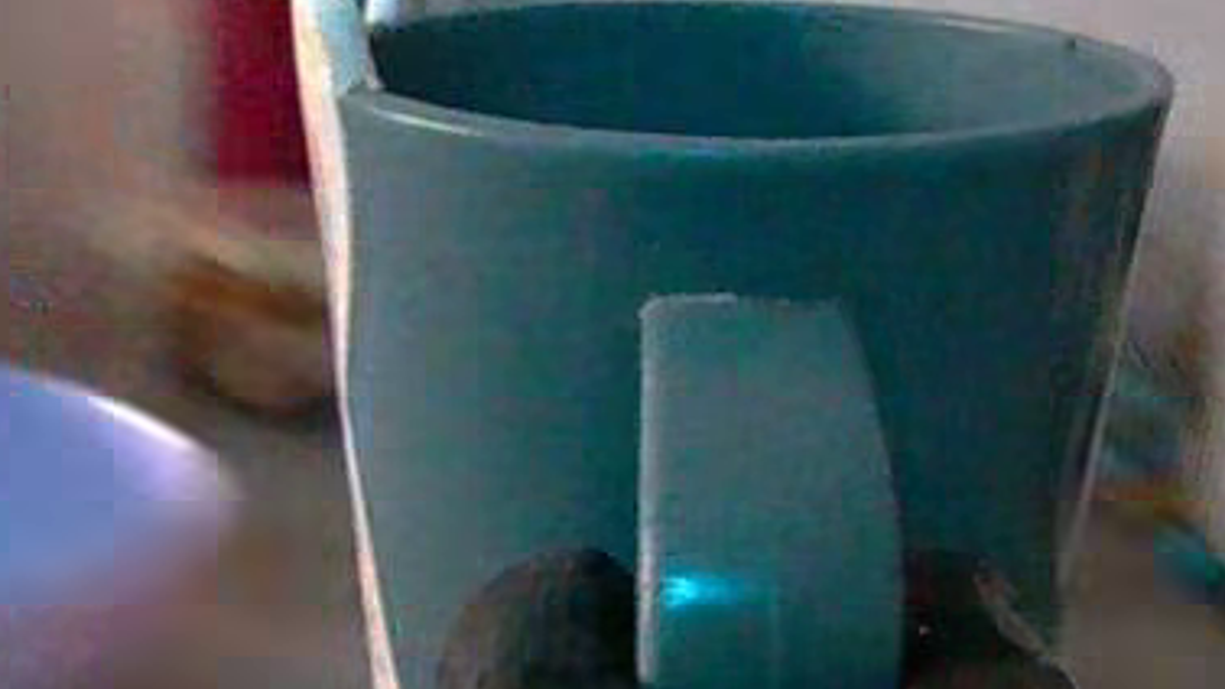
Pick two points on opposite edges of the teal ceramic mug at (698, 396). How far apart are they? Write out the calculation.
Real size ≈ 6.8 cm
Opposite edges: (338, 349), (1089, 448)
Apparent size = √((1089 − 338)² + (448 − 349)²) = 757 px
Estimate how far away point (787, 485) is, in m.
0.077
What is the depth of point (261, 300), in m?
0.466
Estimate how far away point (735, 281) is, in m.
0.094
